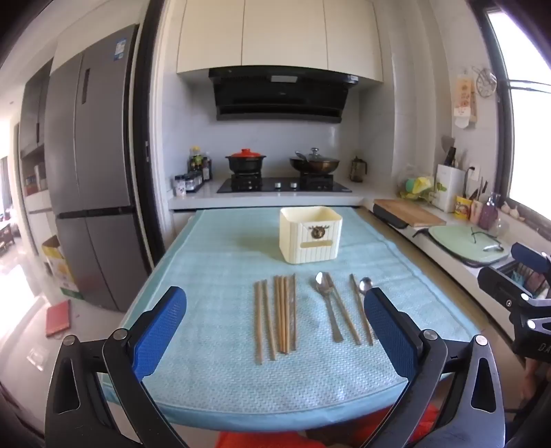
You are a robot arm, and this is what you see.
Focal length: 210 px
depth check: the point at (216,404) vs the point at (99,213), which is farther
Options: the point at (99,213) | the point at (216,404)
the point at (99,213)
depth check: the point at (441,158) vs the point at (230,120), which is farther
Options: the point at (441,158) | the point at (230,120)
the point at (230,120)
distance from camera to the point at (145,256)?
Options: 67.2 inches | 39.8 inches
39.8 inches
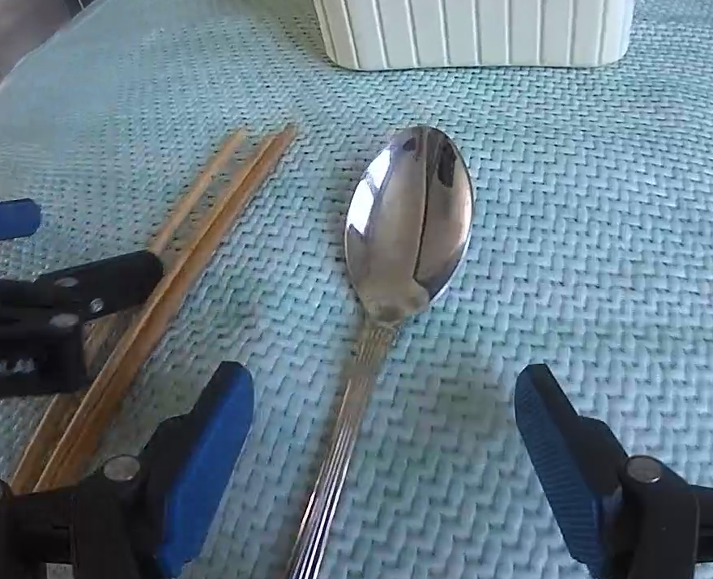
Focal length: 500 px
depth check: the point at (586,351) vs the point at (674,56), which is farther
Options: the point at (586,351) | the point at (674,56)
the point at (674,56)
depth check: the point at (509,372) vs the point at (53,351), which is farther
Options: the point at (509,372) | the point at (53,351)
the point at (509,372)
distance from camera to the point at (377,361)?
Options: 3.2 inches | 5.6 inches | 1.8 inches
5.6 inches
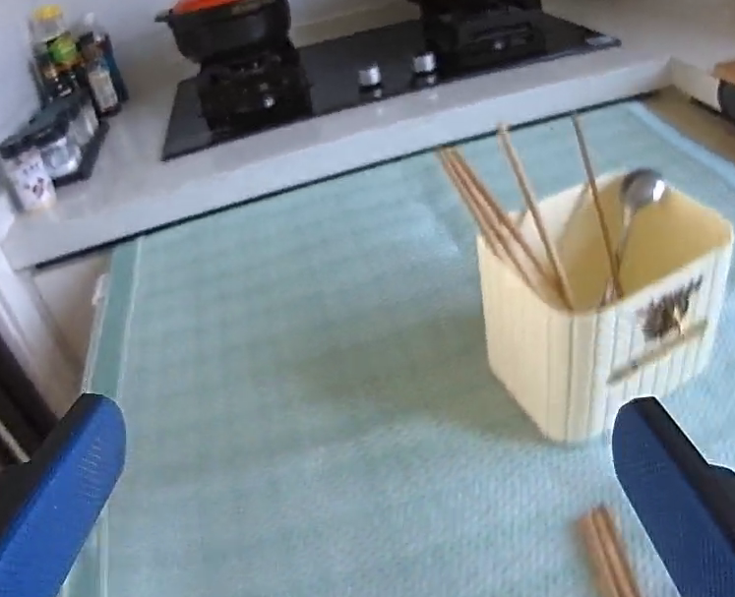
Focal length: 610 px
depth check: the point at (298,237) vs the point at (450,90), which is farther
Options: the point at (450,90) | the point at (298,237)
the point at (450,90)
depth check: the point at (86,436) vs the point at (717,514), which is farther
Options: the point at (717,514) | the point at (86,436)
the point at (86,436)
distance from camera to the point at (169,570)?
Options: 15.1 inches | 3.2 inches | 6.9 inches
15.1 inches
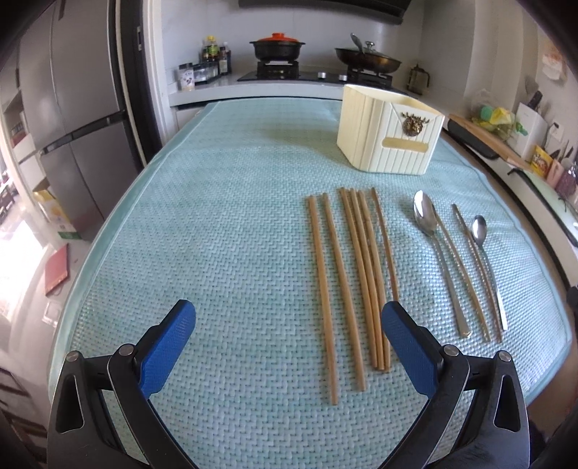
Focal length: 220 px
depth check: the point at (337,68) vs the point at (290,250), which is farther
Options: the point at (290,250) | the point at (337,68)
the point at (337,68)
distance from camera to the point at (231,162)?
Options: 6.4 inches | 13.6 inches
13.6 inches
